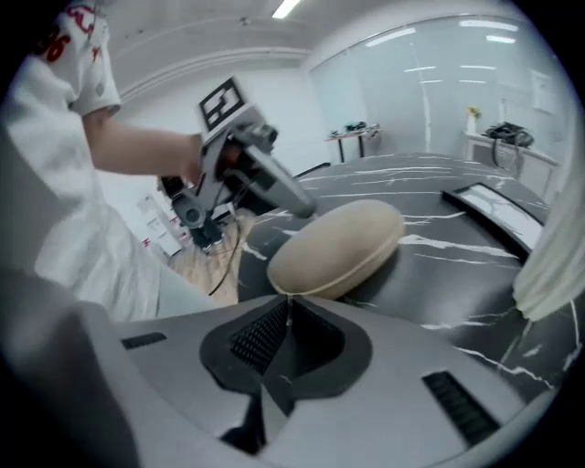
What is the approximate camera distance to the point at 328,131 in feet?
9.39

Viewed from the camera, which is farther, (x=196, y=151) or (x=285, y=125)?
(x=285, y=125)

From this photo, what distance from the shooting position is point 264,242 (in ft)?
0.82

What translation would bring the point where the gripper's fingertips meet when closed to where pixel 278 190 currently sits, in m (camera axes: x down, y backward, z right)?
(-0.093, -0.032, -0.008)

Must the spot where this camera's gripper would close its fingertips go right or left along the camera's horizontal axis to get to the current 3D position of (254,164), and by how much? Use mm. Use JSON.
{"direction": "left", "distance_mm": 34}

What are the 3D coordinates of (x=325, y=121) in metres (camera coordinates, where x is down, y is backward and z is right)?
(-2.580, -2.737, 0.789)

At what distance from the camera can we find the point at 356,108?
198.3 cm

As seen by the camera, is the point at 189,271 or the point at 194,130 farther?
the point at 194,130

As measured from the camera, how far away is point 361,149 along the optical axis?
1.86 m

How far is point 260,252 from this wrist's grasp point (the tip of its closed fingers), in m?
0.13

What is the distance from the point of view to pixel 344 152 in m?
2.62

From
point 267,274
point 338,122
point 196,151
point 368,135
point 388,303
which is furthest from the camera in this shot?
point 338,122

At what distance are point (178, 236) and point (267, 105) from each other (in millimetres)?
3130

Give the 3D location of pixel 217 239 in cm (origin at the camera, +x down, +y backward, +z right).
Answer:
(15.0, -190.7, -113.7)

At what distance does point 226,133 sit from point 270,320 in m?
0.17

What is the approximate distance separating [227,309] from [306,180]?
487 mm

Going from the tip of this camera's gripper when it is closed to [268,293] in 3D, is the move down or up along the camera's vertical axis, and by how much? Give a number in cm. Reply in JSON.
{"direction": "down", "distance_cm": 2.7}

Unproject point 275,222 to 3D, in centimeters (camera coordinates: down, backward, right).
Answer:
(-1.4, -30.0, -3.8)

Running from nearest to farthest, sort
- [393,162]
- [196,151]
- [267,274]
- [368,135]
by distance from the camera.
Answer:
[196,151], [267,274], [393,162], [368,135]

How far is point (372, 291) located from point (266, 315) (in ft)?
0.35

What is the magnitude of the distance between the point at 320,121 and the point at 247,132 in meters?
3.79

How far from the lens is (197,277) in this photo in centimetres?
146.0

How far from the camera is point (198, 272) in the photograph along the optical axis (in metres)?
1.53

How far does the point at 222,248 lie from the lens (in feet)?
5.97

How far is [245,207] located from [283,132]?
3.25m

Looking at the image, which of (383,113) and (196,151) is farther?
(383,113)

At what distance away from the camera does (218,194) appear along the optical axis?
16.3cm
